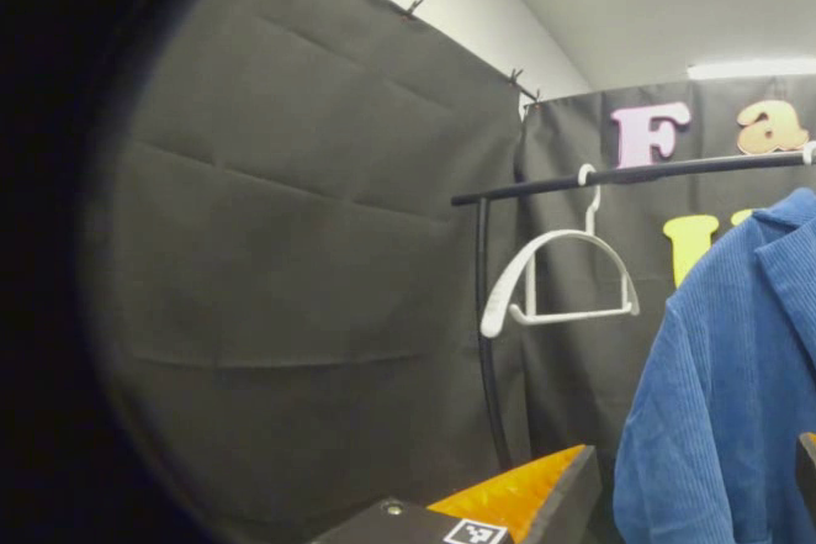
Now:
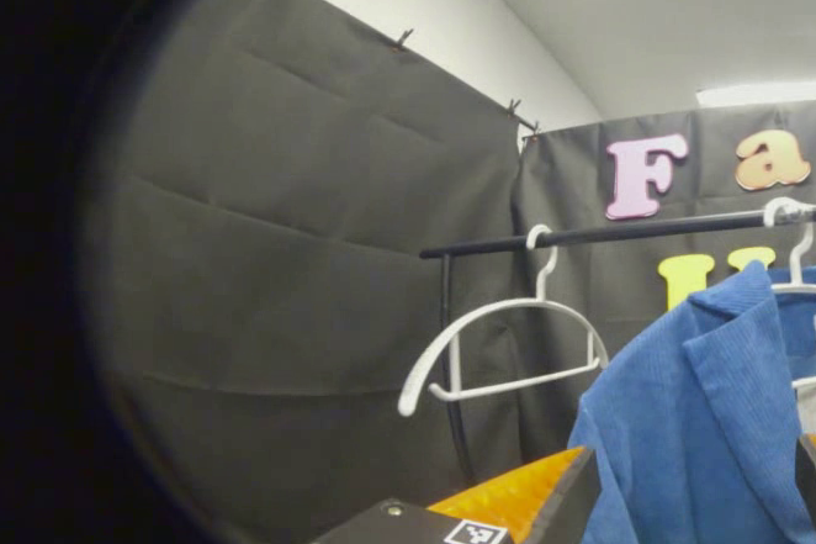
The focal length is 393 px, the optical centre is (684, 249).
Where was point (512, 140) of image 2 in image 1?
[514, 107]
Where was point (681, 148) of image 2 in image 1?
[683, 115]
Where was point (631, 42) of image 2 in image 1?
[625, 17]
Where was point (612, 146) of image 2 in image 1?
[615, 112]
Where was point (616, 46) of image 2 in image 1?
[610, 21]
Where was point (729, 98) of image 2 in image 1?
[724, 71]
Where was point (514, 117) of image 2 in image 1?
[516, 86]
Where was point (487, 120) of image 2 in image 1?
[491, 87]
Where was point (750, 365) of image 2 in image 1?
[814, 267]
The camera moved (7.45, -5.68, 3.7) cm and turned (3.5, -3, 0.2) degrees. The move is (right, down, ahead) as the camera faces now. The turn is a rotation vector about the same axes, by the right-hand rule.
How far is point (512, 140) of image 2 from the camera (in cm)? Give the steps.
Same point in image 1: (514, 107)
Lens distortion: too large to triangulate
Depth ≈ 135.2 cm
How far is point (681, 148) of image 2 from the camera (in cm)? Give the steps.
Same point in image 1: (683, 115)
Lens distortion: too large to triangulate
Depth ≈ 124.5 cm
